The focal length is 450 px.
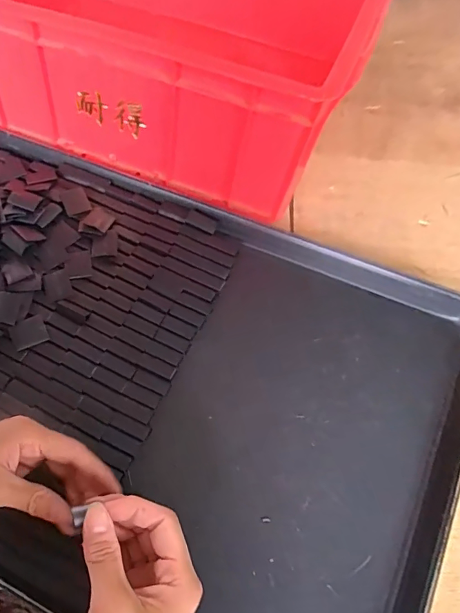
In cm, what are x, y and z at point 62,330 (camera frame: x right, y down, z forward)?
(-15.8, 2.4, 40.0)

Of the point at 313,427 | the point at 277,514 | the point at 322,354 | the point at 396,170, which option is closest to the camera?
the point at 277,514

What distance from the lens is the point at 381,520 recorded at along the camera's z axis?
369mm

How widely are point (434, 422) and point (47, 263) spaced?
38.0 cm

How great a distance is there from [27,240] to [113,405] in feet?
0.64

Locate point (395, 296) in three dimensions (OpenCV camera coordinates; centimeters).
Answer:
(14.7, -0.1, 48.6)

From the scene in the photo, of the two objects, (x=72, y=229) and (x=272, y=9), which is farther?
(x=272, y=9)

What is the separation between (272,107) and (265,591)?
15.18 inches

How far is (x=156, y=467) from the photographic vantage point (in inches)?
13.82

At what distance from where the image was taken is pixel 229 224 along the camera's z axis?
493 mm

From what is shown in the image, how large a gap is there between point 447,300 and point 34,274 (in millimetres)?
387

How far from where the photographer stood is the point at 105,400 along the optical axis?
0.37m

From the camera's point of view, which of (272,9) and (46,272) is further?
(272,9)

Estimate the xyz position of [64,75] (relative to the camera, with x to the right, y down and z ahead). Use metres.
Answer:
(-0.169, -0.221, 0.463)

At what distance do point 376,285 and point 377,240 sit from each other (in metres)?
0.07

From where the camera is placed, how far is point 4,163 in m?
0.51

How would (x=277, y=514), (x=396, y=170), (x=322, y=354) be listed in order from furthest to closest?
(x=396, y=170) → (x=322, y=354) → (x=277, y=514)

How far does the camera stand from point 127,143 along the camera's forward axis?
51.0 centimetres

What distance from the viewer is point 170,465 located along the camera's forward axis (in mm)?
356

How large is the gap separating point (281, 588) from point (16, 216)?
16.42 inches

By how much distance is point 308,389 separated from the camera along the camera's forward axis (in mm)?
425

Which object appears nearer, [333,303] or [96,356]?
[96,356]

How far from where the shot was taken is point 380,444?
15.96 inches
